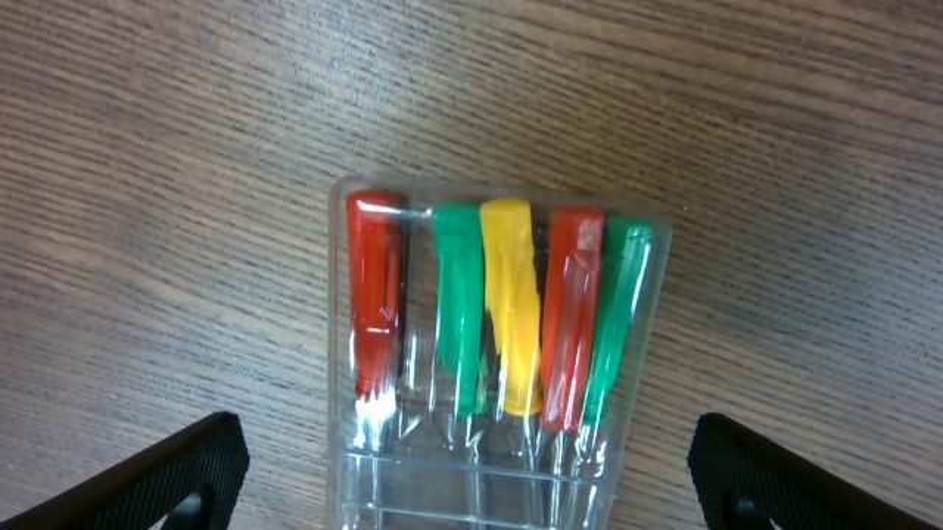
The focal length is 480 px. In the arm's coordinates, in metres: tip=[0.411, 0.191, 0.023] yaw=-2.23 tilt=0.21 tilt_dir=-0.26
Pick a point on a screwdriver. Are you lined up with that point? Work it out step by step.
Screwdriver: at (512, 296)
Where the gripper would land: (476, 376)
Offset right in the image ≈ 0.009 m
Offset up in the image ≈ 0.023 m
Image right, in the arm's axes = (cos(yaw), sin(yaw)) = (cos(-2.23), sin(-2.23)) = (-0.612, -0.790)
Image up, in the arm's axes = (-sin(yaw), cos(yaw)) = (0.790, -0.612)
Move = offset right × image right + offset up × image up = 0.009 × (-0.612, -0.790) + 0.023 × (0.790, -0.612) = (0.013, -0.021) m
Target = tip + move = (0.411, 0.191) + (0.013, -0.021) = (0.424, 0.170) m
Length of the move = √(0.013² + (-0.021)²) = 0.025 m
Lined up (within 0.02 m)? 0.025 ≥ 0.02, so no
